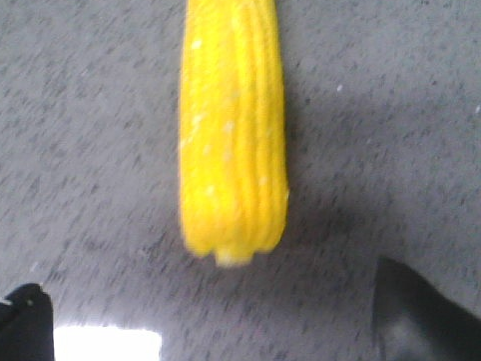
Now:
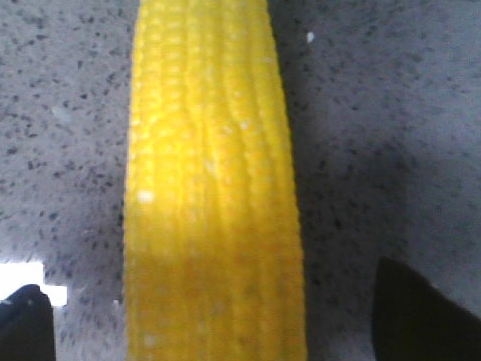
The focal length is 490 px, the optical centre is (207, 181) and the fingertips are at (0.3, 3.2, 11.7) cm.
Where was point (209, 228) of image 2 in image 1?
[229, 62]
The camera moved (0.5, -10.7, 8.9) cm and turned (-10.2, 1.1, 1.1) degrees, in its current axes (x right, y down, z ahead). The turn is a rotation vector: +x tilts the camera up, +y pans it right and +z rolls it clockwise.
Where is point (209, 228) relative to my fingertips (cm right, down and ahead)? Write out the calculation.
Same point in image 1: (229, 62)
Lens distortion: small
With the camera's turn undone = (229, 62) rotated by (10.2, -1.1, -1.1) degrees = (217, -36)
Parallax in y = -36 - 228 = -264 px
Pixels from centre = -36 - 181 = -217 px
Depth = (focal length * move down - pixels from centre * move ahead) / parallax = (490 * (-10.7) - (-217) * 8.9) / (-264) = (-5243 - (-1931.3)) / (-264) = -3311.7 / (-264) = 12.5 cm
Right of the camera = (x - centre x) * depth / focal length = (209 - 207) * 12.5 / 490 = 0.1 cm
Down from the camera = (y - centre y) * depth / focal length = (228 - 181) * 12.5 / 490 = 1.2 cm
From the fingertips = (right, down, depth) - fingertips = (0.1, 1.2, 12.5) - (0.3, 3.2, 11.7) = (-0.2, -2.0, 0.8) cm
If I closed now, would that point be between the fingertips? maybe
